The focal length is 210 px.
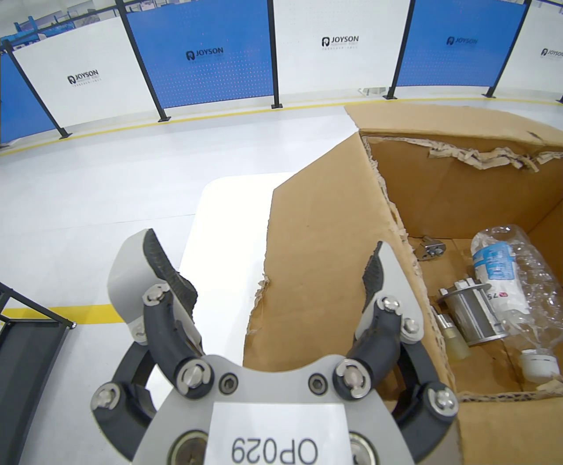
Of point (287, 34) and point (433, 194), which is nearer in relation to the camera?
point (433, 194)

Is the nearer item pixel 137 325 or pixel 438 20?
pixel 137 325

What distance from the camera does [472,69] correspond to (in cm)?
240.1

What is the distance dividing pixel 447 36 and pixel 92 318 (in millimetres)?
4140

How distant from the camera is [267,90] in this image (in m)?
2.52

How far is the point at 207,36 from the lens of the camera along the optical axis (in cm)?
207.2

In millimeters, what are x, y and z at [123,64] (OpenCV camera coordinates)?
(-1660, -1918, 2164)

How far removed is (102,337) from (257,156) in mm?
1654

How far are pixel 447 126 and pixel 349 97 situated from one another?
3092mm

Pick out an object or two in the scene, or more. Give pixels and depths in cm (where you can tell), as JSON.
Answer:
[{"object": "clear plastic bottle", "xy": [505, 273]}, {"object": "small pale vial", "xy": [452, 341], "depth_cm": 20.2}, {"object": "small metal fitting", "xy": [429, 249], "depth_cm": 28.6}]

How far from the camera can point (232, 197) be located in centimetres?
41.1

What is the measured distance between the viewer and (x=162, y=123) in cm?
254.7

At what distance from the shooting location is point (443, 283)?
0.881 feet

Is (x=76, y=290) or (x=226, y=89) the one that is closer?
(x=76, y=290)

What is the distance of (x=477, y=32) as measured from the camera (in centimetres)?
208.2

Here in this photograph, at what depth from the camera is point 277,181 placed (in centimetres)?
43.3

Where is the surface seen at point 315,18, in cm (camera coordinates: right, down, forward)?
(43.0, -226.1, 203.5)

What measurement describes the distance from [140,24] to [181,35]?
406 millimetres
